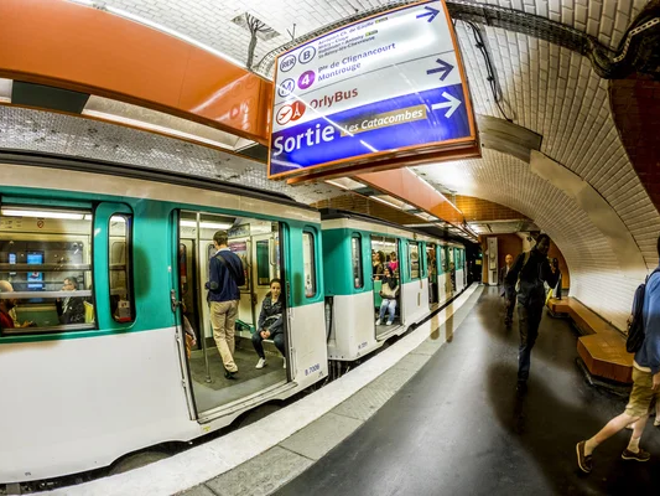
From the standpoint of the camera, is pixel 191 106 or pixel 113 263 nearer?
pixel 191 106

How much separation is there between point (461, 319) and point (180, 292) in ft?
27.1

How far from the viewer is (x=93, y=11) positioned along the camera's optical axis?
214 cm

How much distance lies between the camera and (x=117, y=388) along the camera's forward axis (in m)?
2.60

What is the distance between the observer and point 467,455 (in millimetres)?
2630

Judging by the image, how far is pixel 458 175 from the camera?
26.8 feet

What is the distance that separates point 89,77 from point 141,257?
1.48 m

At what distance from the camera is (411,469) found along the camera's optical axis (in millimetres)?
2517

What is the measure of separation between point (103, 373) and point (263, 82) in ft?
9.61

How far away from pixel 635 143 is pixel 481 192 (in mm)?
8331

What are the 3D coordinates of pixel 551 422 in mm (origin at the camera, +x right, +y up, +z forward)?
(2301, -1805, 3104)

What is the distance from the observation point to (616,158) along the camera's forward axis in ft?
9.74

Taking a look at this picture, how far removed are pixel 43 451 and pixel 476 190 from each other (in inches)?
447

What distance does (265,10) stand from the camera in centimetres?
271

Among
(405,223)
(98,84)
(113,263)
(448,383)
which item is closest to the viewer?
(98,84)

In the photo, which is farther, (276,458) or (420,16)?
(276,458)

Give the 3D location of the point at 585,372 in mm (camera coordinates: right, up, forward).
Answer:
(3687, -1798, 4316)

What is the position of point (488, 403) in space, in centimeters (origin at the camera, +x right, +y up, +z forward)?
(189, -185, 358)

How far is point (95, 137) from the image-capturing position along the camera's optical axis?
4.41m

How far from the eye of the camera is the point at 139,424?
2.70m

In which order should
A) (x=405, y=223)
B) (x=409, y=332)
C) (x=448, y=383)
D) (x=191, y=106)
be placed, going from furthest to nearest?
(x=405, y=223) → (x=409, y=332) → (x=448, y=383) → (x=191, y=106)

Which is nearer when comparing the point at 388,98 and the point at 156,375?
the point at 388,98

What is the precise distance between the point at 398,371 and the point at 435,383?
26.2 inches
